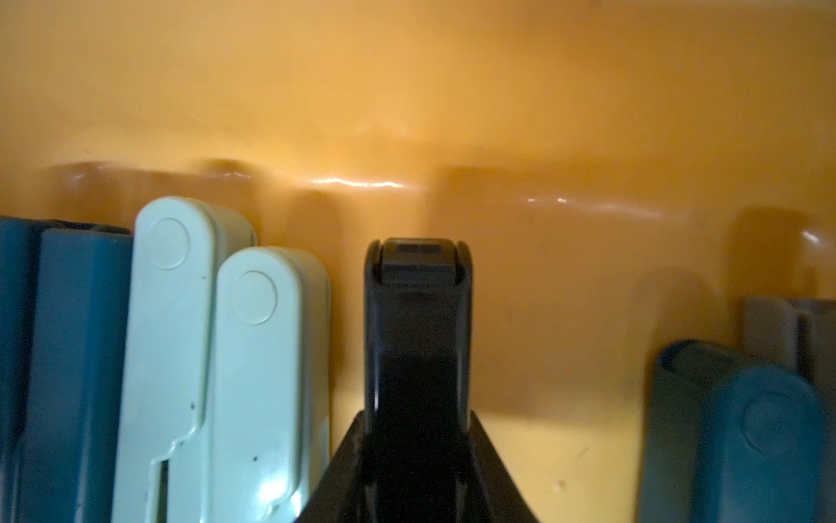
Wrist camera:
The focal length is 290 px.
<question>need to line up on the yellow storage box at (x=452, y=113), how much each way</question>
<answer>Right 1.2 centimetres, then up 8.4 centimetres</answer>
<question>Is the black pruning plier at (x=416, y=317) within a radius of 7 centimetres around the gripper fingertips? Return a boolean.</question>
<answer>True</answer>
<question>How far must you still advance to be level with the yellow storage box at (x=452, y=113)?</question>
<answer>5.6 centimetres</answer>
